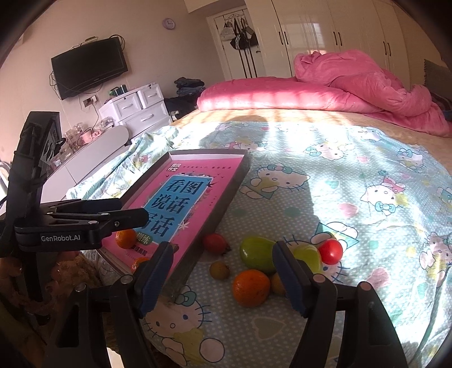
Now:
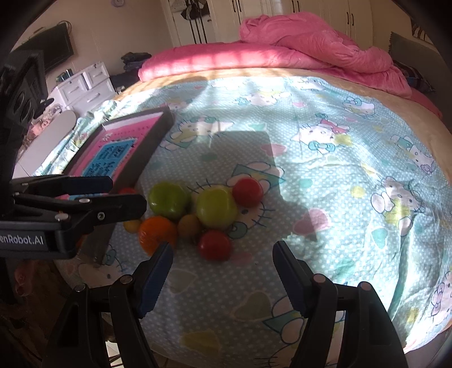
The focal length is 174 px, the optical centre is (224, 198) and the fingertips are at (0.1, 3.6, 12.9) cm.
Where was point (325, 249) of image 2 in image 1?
[384, 301]
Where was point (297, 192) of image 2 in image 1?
[367, 253]
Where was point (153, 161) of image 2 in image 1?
[235, 207]
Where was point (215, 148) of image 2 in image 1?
[297, 203]
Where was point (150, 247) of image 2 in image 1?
[245, 298]
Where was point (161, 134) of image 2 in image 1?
[241, 178]
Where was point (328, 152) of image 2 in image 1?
[390, 214]
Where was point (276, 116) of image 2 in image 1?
[346, 172]
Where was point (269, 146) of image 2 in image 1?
[344, 206]
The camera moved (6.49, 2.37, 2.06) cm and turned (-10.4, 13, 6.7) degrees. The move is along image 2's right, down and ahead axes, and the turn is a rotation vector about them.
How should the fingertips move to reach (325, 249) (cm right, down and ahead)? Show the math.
Same point in image 1: (384, 301)
Lens distortion: too large to triangulate
Estimated depth ≈ 13.2 cm
Right of the camera ≈ 9.1 cm
Down from the camera ≈ 4.6 cm
From the fingertips = (right, down, depth) - fingertips = (9.1, 4.6, 13.2) - (0.1, 3.6, 12.9) = (9.0, 1.0, 0.3) cm
Between the fingers? no
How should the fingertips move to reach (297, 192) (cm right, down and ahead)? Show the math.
Same point in image 1: (367, 253)
Lens distortion: too large to triangulate
Estimated depth ≈ 17.9 cm
Right of the camera ≈ 8.0 cm
Down from the camera ≈ -0.6 cm
From the fingertips = (right, down, depth) - fingertips = (8.0, -0.6, 17.9) - (0.1, 3.6, 12.9) = (7.9, -4.2, 5.0) cm
Between the fingers? no
